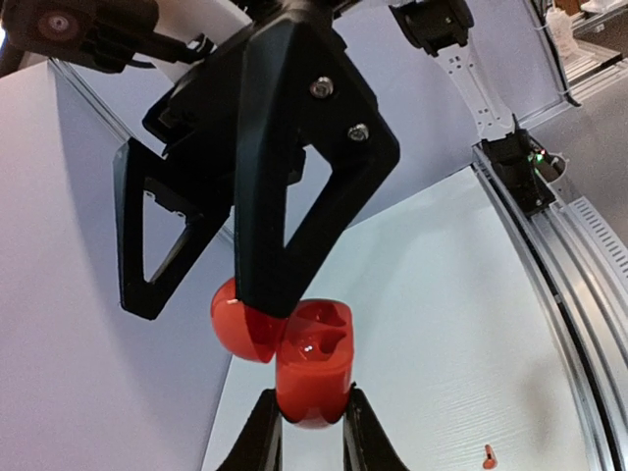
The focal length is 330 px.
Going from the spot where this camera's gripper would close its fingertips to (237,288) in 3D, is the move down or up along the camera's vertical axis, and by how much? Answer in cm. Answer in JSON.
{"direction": "up", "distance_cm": 3.9}

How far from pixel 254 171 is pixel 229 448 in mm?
699

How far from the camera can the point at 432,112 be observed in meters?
0.73

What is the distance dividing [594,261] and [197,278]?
0.87m

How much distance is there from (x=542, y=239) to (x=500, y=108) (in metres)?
0.23

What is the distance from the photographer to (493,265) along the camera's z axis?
0.51 meters

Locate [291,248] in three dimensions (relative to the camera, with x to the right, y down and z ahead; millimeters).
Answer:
(-5, 5, 88)

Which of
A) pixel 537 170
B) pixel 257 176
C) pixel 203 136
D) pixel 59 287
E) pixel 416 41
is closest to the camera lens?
pixel 257 176

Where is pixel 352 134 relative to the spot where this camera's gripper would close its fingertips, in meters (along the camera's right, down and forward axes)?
(0.013, -0.083, 0.008)

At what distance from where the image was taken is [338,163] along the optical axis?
110 mm

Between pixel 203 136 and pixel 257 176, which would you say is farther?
pixel 203 136

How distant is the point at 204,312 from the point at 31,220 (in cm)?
48.1

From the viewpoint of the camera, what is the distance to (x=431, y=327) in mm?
509

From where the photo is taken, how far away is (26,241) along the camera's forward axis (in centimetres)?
49.0

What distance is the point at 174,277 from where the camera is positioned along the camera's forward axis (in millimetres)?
138

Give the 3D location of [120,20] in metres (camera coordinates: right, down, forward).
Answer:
(-0.061, -0.067, 0.080)

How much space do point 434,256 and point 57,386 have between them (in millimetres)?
748

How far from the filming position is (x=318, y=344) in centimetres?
8.1

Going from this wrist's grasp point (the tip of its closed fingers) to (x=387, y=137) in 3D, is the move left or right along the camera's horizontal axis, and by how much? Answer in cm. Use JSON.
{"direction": "right", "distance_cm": 2.5}

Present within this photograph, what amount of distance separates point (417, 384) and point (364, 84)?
46.9 cm

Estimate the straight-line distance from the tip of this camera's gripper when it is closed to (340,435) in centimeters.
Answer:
46.4

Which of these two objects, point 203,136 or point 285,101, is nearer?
point 285,101

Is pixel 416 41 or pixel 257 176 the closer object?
pixel 257 176

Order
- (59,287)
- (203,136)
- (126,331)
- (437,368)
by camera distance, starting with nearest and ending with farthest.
(203,136)
(437,368)
(59,287)
(126,331)

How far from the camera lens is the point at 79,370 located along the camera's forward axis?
0.48 metres

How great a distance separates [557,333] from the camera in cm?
35.3

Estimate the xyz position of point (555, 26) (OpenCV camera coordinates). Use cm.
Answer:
(72.2, -60.5, 67.4)
